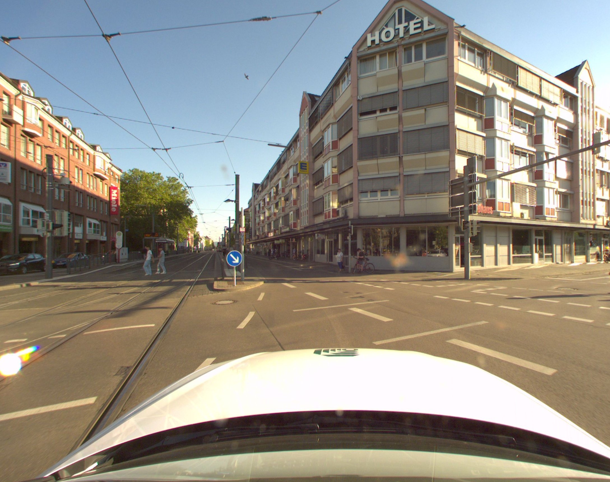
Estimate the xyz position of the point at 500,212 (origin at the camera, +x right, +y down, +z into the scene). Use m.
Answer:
(14.34, -2.05, 18.52)

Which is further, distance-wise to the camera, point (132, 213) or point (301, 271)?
point (132, 213)

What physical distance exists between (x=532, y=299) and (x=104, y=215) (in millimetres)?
59722

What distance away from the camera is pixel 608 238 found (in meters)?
26.5

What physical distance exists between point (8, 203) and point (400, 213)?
3445cm

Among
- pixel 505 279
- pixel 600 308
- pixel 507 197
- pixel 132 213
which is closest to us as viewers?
pixel 600 308

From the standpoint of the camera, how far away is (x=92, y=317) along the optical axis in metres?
6.65

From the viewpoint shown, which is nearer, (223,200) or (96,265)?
(223,200)

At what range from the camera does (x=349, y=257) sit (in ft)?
60.0

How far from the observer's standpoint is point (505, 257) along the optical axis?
1959 centimetres

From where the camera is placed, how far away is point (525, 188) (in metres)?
20.3

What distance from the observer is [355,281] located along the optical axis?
1262 cm

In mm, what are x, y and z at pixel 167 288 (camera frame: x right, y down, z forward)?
(-5220, 1824, 11087)

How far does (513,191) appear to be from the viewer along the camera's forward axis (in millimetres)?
19920

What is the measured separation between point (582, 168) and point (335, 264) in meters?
25.3

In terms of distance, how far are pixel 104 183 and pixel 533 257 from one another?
62943 millimetres

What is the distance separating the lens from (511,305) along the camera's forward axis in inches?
264

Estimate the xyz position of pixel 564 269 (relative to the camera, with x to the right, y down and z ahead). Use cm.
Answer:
(1801, 196, 1704)

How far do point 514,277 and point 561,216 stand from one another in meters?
15.3

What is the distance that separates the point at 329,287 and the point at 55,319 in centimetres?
771

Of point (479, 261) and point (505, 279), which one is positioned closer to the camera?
point (505, 279)

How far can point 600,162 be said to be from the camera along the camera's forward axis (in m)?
25.7

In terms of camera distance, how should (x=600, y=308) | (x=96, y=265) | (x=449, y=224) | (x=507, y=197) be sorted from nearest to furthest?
(x=600, y=308), (x=449, y=224), (x=507, y=197), (x=96, y=265)
